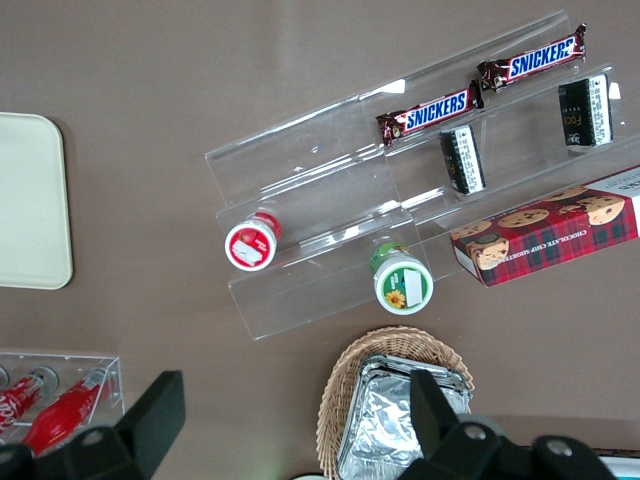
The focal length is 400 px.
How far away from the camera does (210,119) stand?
554mm

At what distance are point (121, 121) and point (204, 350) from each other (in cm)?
36.3

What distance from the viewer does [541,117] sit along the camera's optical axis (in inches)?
21.78

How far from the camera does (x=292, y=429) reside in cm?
66.3

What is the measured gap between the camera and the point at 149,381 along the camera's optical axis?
649 millimetres

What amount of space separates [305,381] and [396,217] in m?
0.319

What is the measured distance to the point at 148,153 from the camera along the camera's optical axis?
1.853 feet

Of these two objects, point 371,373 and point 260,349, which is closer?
point 371,373

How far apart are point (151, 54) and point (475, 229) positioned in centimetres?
47.5

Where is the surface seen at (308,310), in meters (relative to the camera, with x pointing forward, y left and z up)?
(0.512, 0.023, -0.095)

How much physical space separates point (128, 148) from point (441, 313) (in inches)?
20.60

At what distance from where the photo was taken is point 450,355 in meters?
0.593

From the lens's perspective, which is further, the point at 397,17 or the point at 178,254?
the point at 178,254

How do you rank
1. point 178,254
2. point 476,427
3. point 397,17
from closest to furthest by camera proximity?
point 476,427 → point 397,17 → point 178,254

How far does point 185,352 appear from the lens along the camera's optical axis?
636 mm

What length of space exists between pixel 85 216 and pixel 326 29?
0.435 meters

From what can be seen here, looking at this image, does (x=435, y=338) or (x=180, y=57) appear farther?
(x=435, y=338)

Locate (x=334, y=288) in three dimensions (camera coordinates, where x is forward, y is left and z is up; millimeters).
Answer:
(507, -11, -66)

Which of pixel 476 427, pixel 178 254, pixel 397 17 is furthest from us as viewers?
pixel 178 254

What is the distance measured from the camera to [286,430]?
26.13 inches

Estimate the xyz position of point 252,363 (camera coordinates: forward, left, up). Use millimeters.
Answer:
(638, 118, -203)

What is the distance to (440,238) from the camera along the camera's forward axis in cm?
49.8

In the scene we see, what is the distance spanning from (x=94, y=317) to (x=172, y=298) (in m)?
0.129
